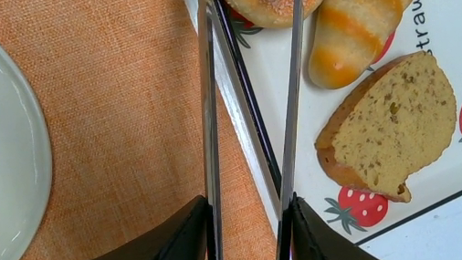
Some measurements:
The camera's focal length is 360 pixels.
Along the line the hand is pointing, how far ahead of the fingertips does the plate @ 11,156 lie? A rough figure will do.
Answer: about 5 centimetres
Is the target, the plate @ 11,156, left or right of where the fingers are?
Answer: left
